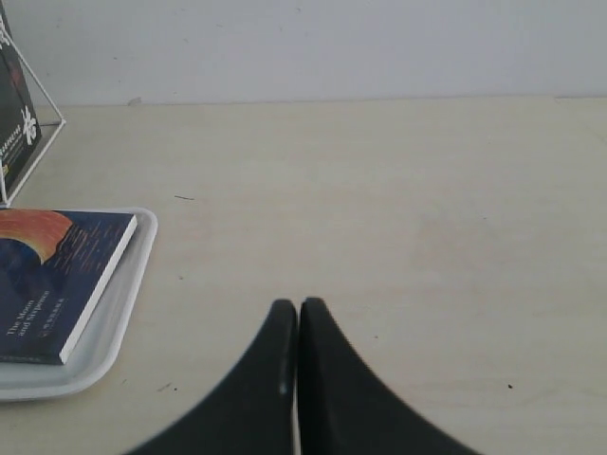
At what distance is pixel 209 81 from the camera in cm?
64.5

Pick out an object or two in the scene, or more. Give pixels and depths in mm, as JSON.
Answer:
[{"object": "blue book", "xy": [57, 279], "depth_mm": 360}, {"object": "tray", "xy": [119, 318], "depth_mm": 345}]

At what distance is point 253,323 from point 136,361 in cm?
8.2

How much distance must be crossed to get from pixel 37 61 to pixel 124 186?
0.272m

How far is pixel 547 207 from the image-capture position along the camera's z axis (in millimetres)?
449

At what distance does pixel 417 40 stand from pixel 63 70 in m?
0.474

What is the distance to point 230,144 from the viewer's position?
56.4 centimetres

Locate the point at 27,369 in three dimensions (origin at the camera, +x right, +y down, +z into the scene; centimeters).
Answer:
(-18.2, 10.7, 31.2)

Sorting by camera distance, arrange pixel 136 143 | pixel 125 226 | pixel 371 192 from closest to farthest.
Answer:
pixel 125 226 < pixel 371 192 < pixel 136 143

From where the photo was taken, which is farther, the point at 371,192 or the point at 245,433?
the point at 371,192

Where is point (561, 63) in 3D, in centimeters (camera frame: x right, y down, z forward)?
(35.4, -19.8, 64.2)

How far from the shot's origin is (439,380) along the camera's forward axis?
300 mm

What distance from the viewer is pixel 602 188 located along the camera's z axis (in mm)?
474

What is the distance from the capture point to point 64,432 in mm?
279

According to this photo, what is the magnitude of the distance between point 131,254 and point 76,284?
0.178 ft

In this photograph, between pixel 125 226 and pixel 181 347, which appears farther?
pixel 125 226

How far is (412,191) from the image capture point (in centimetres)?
47.5

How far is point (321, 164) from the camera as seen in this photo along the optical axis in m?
0.521
